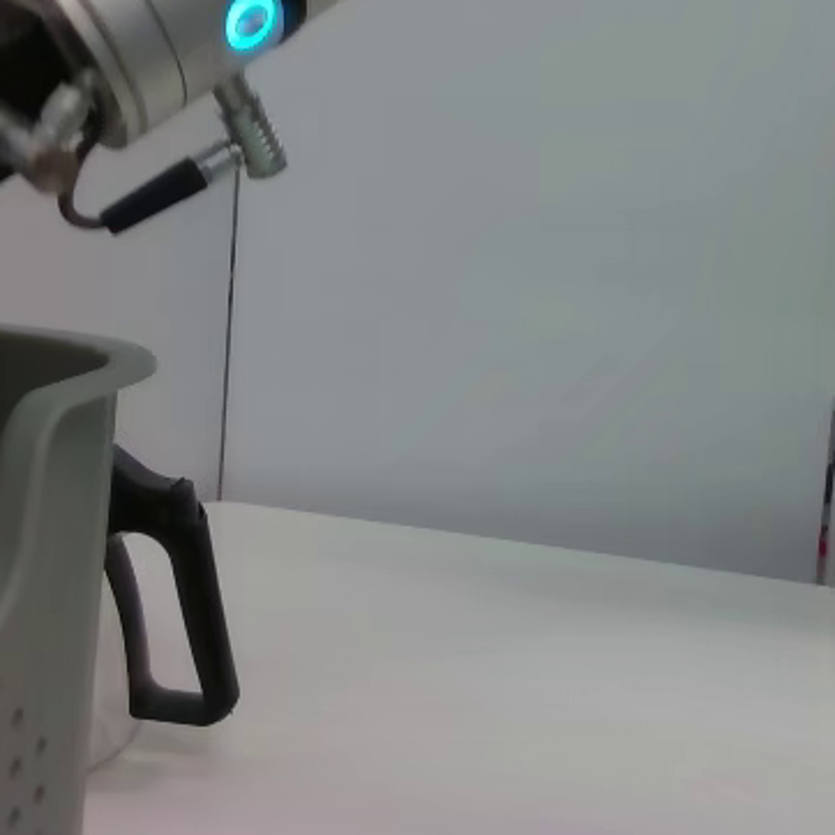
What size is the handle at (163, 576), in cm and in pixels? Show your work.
True span ≈ 10.1 cm
Edges: (145, 467), (189, 726)
Apparent span = sqrt((189 - 145)^2 + (726 - 467)^2) = 263 px
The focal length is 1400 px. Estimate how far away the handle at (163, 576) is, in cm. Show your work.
Distance from the camera = focal length * true span / apparent span = 1400 * 10.1 / 263 = 53.8 cm
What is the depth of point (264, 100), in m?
0.89
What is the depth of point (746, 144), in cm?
84.8
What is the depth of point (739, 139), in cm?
84.8
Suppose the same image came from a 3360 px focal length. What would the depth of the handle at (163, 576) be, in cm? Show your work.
Distance from the camera = focal length * true span / apparent span = 3360 * 10.1 / 263 = 129.0 cm
